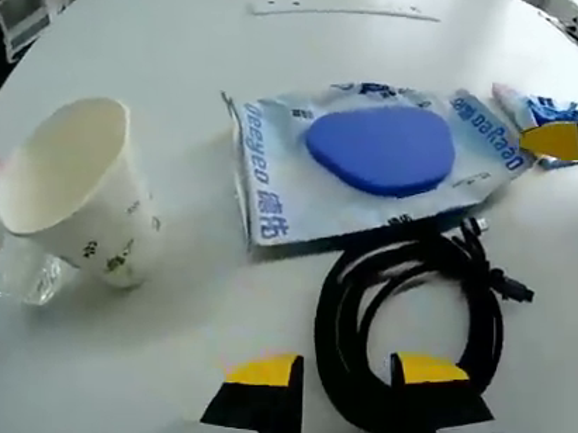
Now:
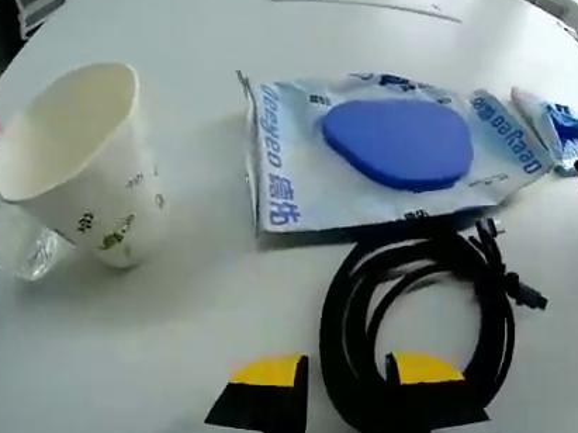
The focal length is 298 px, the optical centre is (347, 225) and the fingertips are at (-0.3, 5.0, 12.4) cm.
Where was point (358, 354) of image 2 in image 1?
[351, 355]
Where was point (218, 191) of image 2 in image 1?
[210, 209]
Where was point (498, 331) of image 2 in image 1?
[487, 326]
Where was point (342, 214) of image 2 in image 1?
[329, 224]
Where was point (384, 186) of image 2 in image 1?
[369, 194]
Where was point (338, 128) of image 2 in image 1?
[321, 141]
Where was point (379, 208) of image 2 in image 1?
[364, 216]
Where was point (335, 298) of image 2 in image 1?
[326, 304]
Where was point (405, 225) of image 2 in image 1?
[390, 230]
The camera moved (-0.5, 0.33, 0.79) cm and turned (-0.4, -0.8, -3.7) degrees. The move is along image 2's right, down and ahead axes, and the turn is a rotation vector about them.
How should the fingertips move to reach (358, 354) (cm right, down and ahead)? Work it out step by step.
In image 1: (351, 355)
Lens distortion: too large to triangulate
Estimated depth ≈ 11.9 cm
Right of the camera ≈ 0.5 cm
Down from the camera ≈ 5.5 cm
Offset = (right, down, depth) - fingertips = (0.5, 5.5, 11.9) - (-0.3, 5.0, 12.4) = (0.8, 0.5, -0.5) cm
Between the fingers? yes
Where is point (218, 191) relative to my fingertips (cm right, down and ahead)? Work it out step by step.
In image 1: (210, 209)
Lens distortion: small
With the camera's turn undone = (210, 209) rotated by (0.4, 0.8, 3.7) degrees = (216, 198)
Disparity in y = 198 - 191 = 7 px, too small to triangulate
Estimated depth ≈ 14.9 cm
Right of the camera ≈ -6.9 cm
Down from the camera ≈ -1.8 cm
Offset = (right, down, depth) - fingertips = (-6.9, -1.8, 14.9) - (-0.3, 5.0, 12.4) = (-6.6, -6.8, 2.5) cm
Between the fingers? no
